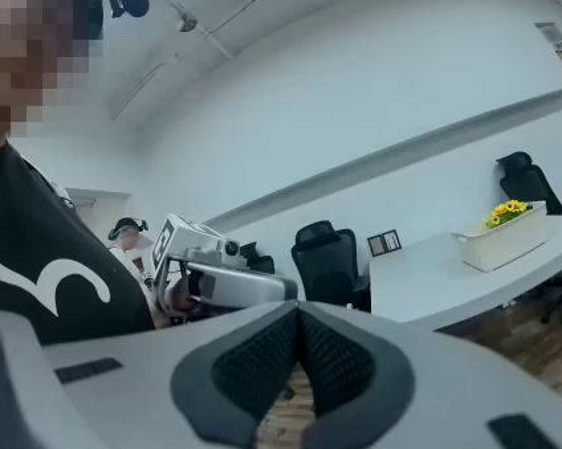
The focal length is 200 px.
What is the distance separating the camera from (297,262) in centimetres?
157.5

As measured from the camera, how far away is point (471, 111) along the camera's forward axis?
36.93 inches

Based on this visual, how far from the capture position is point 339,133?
1.352 m

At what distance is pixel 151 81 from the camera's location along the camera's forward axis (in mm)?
1704

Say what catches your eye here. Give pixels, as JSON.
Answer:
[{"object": "basket", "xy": [503, 244]}]

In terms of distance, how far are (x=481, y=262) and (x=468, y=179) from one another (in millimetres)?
1059

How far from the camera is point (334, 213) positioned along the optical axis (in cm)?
154.0

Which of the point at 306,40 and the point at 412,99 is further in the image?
the point at 306,40

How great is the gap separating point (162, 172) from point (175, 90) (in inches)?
38.24

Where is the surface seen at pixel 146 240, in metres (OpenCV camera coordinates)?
(-1.591, 0.210, 2.206)

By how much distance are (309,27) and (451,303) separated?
7.506ft

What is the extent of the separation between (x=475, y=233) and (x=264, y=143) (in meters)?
1.560

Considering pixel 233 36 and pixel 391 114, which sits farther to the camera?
pixel 233 36

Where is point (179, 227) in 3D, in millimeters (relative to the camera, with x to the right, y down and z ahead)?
(-107, 4, 205)

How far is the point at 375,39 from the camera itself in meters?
1.148

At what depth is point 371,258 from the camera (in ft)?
4.587

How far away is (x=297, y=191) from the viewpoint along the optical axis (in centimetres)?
164.2
